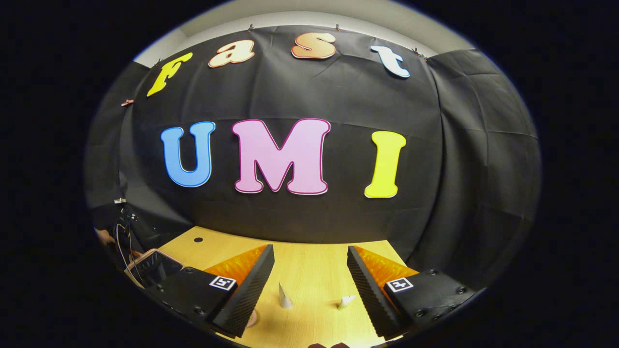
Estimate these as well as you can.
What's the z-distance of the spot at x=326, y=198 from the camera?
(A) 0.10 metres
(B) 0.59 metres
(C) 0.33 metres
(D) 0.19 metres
B
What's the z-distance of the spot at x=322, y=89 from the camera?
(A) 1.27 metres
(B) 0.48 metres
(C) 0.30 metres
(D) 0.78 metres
B
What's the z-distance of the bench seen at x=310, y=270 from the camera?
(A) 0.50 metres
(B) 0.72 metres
A
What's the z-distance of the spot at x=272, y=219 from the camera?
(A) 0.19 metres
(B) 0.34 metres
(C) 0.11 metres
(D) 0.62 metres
D
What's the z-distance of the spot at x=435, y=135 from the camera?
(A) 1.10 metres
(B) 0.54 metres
B
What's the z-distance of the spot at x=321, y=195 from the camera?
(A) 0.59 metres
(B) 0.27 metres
A
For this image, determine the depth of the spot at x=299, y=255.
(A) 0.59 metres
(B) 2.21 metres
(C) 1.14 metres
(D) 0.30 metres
A
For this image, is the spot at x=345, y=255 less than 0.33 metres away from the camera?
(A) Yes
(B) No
B
